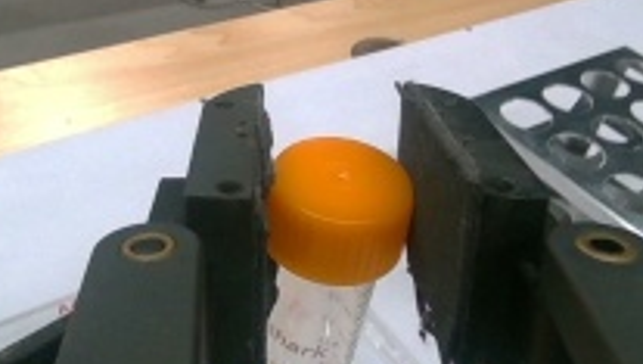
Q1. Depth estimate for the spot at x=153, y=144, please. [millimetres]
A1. It's roughly 322 mm from the lens.

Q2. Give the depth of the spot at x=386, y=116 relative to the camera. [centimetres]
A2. Depth: 36.7 cm.

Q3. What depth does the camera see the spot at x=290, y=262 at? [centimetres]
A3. 9.5 cm, roughly.

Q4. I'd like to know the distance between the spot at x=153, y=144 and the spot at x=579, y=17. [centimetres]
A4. approx 32.7 cm

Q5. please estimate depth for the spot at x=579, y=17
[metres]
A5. I'd estimate 0.488 m.

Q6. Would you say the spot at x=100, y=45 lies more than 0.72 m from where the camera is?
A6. Yes

